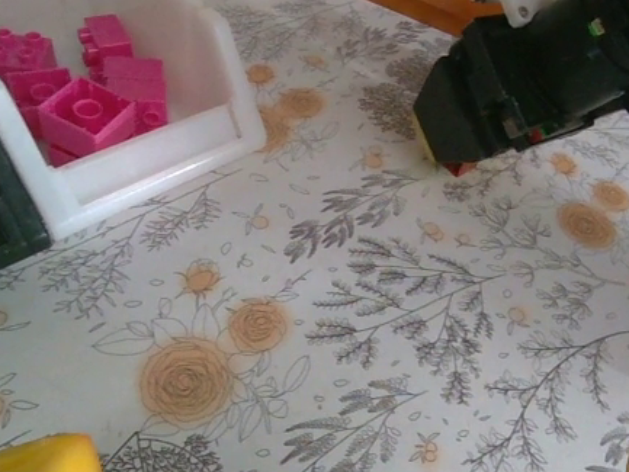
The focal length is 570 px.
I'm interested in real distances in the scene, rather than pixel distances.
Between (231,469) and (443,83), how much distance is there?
0.721ft

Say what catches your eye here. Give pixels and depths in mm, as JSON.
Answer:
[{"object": "white tray", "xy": [144, 141], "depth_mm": 275}]

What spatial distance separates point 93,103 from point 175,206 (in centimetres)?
6.5

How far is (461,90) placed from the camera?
303mm

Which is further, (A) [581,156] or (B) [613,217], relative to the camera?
(A) [581,156]

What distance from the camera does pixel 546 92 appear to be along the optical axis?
0.273 meters

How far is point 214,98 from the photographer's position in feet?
1.026

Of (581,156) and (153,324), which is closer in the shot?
(153,324)

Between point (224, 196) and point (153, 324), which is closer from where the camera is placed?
point (153, 324)

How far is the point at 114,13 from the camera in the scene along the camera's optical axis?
1.177 ft

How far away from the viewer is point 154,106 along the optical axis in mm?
314

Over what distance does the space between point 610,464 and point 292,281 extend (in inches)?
6.93

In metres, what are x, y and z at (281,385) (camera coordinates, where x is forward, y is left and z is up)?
(0.256, 0.015, -0.068)

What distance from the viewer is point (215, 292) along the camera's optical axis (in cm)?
28.2

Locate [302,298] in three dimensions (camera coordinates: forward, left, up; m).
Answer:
(0.287, 0.006, -0.032)

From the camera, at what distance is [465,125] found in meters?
0.304

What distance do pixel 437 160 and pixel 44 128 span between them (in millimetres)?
209

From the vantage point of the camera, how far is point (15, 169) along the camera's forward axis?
244mm
